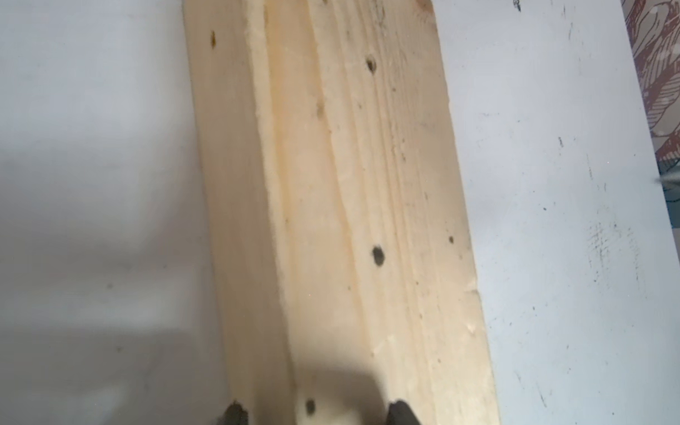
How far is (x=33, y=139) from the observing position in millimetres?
84

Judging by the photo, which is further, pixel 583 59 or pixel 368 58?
pixel 583 59

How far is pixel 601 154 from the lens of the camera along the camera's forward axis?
1.165ft

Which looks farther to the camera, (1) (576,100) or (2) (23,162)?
(1) (576,100)

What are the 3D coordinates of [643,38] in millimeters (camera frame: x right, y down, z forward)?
(394, -213, 516)

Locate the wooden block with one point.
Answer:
[336,204]

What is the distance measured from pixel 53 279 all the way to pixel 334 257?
6.7cm

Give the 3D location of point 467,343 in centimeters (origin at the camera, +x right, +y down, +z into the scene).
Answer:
(3.9, 3.8, 12.2)

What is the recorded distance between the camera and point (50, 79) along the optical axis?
8.7 cm

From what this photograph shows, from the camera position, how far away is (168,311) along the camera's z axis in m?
0.100

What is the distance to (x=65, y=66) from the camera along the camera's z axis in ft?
0.295

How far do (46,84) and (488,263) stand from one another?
0.668 ft

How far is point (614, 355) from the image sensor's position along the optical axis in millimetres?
311

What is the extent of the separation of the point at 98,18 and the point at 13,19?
1.9 cm

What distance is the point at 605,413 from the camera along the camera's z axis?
0.287m

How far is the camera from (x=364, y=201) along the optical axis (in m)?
0.100

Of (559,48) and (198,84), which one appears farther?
(559,48)
